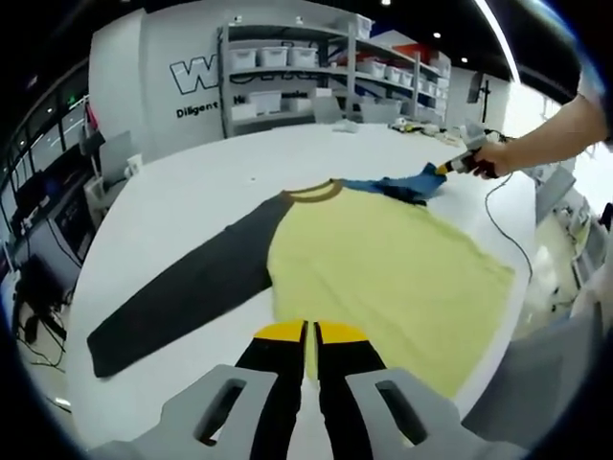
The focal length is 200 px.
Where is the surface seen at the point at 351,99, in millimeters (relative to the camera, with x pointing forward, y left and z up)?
(2133, -507, 1627)

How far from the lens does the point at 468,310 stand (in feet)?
0.639

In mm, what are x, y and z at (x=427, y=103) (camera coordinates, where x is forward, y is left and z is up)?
(3469, -2724, 2939)

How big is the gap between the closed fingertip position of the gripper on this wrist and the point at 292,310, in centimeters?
9.9

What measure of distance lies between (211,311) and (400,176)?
1.757 feet

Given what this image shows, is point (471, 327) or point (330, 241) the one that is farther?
point (330, 241)

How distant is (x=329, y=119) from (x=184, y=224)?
214.3 centimetres

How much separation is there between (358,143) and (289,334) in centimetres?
82.4

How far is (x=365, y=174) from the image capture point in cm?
50.7

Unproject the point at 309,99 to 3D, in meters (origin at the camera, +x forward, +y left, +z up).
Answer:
(2.036, 0.006, 1.526)

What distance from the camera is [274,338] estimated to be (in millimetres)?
83

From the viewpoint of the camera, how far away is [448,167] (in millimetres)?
406

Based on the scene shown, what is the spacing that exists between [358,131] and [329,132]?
0.182 metres

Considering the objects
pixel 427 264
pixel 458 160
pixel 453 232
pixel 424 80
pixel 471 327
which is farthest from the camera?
pixel 424 80

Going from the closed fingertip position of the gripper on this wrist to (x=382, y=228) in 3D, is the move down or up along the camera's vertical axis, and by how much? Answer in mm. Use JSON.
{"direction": "up", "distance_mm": 52}

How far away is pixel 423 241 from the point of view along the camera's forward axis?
30.5 centimetres

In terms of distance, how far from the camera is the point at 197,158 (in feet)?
2.188

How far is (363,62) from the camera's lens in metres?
2.151

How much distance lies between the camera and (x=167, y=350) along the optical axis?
158 mm

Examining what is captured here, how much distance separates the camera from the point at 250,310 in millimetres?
214

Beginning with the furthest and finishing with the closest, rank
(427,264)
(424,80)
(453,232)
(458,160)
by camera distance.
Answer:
(424,80), (458,160), (453,232), (427,264)

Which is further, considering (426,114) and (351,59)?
(426,114)

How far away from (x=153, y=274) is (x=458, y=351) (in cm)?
43.0

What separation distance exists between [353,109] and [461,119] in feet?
12.464

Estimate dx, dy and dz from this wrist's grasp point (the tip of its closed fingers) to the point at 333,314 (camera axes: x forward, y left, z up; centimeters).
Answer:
(8.7, -2.9, -4.4)

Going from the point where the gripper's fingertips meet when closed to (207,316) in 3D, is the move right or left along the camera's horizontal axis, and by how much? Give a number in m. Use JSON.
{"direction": "left", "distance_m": 0.118}

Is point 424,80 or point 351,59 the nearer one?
point 351,59
